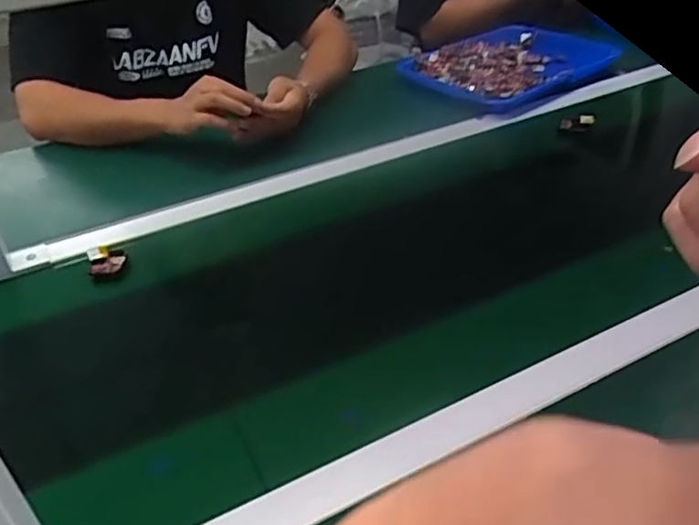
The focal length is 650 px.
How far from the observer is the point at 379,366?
23.69 inches

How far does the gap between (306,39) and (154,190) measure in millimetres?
459

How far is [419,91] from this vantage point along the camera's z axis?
107.0 centimetres

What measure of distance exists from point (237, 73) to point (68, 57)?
354mm

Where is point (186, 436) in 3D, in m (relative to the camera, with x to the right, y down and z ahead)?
(-0.135, 0.144, 0.534)

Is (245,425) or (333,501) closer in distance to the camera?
(333,501)

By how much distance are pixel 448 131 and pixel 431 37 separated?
0.484m

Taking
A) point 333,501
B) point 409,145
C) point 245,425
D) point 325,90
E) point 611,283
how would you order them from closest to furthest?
point 333,501, point 245,425, point 611,283, point 409,145, point 325,90

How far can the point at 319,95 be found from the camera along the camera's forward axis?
1003 mm

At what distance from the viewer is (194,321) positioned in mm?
974

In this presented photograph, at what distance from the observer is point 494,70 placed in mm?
1068

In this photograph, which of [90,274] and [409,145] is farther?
[409,145]

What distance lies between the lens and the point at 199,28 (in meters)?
1.144

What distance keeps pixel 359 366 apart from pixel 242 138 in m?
0.437

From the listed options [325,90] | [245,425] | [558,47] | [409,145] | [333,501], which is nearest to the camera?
[333,501]

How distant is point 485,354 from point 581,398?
0.118 metres

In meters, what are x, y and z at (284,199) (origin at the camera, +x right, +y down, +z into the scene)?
(-0.083, -0.080, 0.825)

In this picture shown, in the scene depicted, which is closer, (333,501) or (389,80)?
(333,501)

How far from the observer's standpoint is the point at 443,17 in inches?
52.13

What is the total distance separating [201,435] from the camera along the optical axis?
53.7 centimetres

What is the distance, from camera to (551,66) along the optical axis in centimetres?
109.6

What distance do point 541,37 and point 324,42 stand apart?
0.476 meters

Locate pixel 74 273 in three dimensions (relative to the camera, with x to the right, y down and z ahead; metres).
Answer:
(-0.300, 0.011, 0.704)
